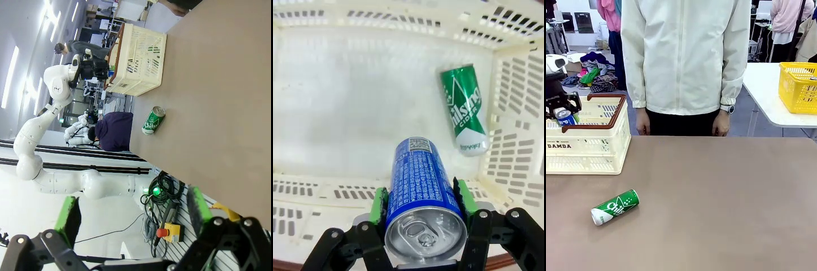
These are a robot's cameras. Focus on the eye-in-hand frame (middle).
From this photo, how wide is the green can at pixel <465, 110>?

The green can at pixel <465, 110>: about 4.7 cm.

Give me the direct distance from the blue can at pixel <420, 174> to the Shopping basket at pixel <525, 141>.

It comes to 17.4 cm.

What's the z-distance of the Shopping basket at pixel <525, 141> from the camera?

The Shopping basket at pixel <525, 141> sits about 24.3 cm away.

